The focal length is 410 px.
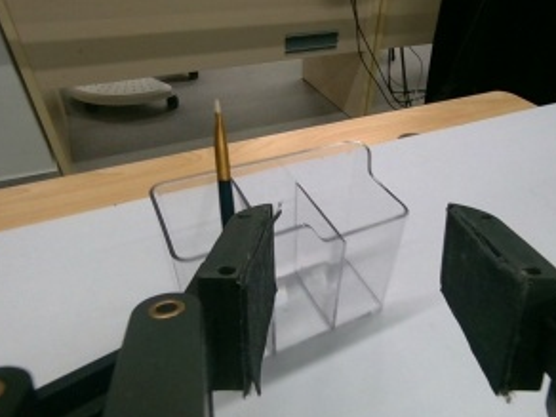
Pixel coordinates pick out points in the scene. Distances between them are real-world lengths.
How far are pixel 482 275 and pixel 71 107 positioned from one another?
6.734ft

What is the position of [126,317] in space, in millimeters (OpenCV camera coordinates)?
(-98, 71, 278)

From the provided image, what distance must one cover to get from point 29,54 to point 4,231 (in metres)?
1.05

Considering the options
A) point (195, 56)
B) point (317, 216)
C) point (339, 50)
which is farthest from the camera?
point (339, 50)

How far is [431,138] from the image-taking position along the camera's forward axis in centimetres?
46.4

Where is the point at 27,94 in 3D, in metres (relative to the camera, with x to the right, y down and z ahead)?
(-0.697, -0.320, 1.225)

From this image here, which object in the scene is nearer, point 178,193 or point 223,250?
point 223,250

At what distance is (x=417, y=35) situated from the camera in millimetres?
1670

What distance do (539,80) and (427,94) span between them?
1.318 ft

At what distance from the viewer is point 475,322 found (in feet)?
0.27

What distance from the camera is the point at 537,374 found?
7.1 cm

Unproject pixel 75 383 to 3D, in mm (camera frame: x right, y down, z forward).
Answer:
(-30, 26, 63)

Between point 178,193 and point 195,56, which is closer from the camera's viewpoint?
point 178,193

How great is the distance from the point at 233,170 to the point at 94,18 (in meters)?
1.19

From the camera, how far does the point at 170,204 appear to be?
216mm

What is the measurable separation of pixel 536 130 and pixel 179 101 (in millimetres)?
1667

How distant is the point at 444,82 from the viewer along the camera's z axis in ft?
4.81

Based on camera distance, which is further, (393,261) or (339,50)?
(339,50)

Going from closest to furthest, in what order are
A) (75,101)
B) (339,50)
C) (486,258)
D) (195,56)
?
(486,258) < (195,56) < (339,50) < (75,101)

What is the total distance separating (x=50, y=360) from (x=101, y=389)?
225 mm

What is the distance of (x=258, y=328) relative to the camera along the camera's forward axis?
8.2 cm

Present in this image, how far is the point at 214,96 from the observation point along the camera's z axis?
197.1 centimetres

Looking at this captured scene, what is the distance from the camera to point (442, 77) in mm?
1463
